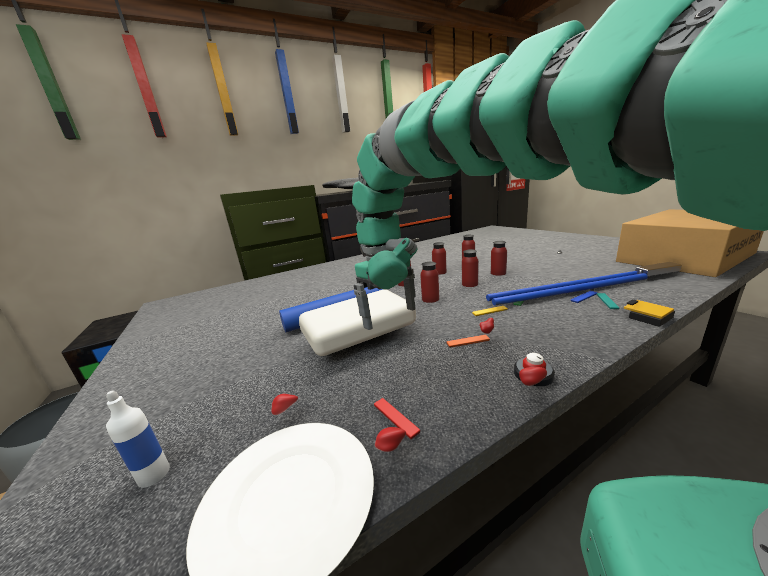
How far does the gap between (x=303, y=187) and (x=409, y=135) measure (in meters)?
2.210

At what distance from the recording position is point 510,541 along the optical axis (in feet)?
3.839

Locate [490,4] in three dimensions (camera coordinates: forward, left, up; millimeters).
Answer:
(3371, -1244, 3313)

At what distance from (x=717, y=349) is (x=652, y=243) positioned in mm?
892

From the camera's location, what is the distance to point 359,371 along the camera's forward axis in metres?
0.933

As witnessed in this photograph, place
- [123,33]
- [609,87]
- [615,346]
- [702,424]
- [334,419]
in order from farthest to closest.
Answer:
1. [123,33]
2. [702,424]
3. [615,346]
4. [334,419]
5. [609,87]

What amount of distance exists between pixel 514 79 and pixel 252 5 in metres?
3.457

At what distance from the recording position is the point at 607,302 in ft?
3.871

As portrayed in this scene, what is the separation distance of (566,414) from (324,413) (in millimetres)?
1631

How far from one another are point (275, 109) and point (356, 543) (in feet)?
10.796

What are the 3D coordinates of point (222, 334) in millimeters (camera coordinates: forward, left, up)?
(1293, 724, -208)

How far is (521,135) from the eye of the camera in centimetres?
22.8

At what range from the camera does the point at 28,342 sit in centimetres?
236.6

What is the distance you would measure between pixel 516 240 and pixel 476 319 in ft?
4.891

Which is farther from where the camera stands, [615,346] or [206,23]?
[206,23]

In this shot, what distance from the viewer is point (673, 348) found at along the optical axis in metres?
2.202

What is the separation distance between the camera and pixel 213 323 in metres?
1.419

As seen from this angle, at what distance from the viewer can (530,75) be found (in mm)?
207

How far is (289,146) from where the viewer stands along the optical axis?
2913mm

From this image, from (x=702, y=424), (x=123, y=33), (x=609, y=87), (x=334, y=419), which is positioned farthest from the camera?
(x=123, y=33)

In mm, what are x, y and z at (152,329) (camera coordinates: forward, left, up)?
(1427, 1145, -205)

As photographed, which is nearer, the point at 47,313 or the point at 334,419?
the point at 334,419
